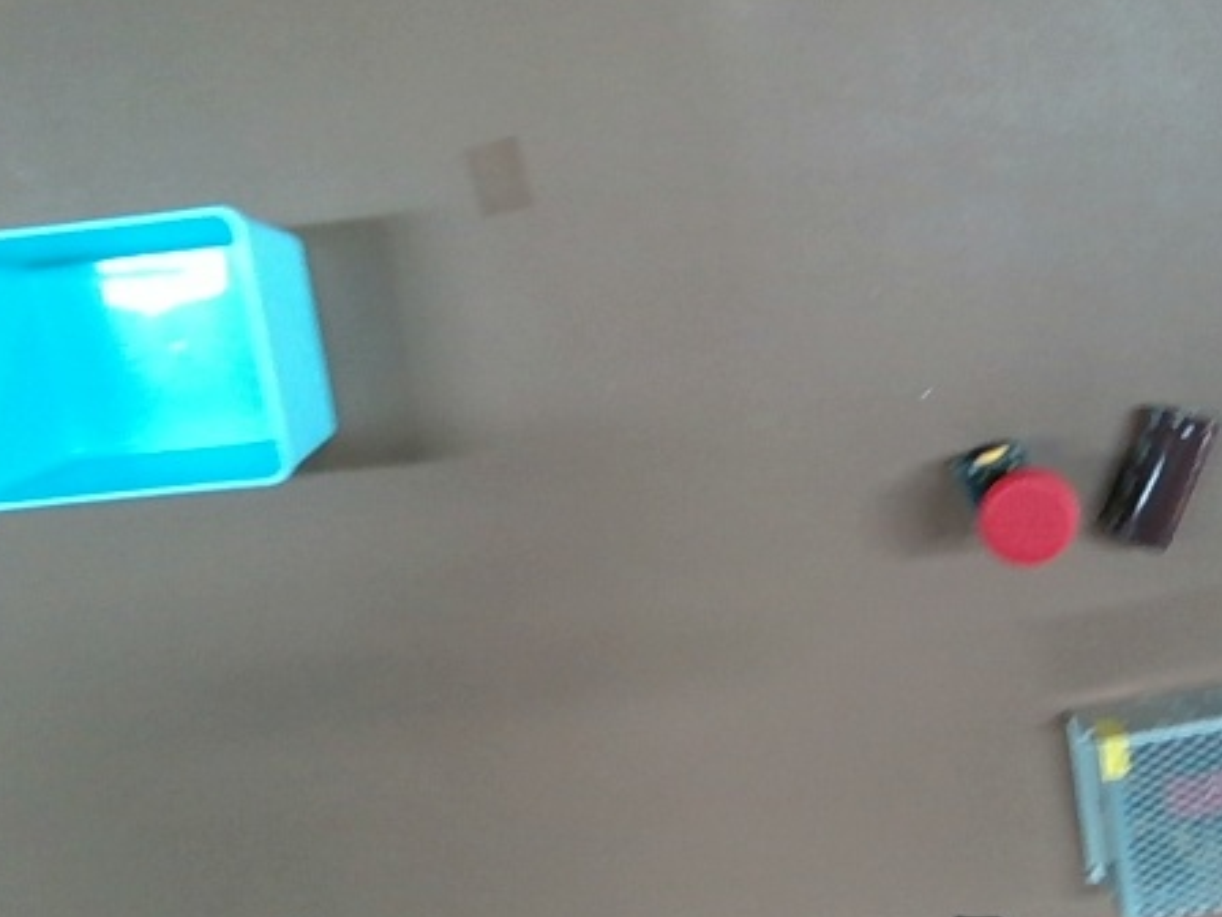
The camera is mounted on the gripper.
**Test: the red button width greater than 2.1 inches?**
Nope

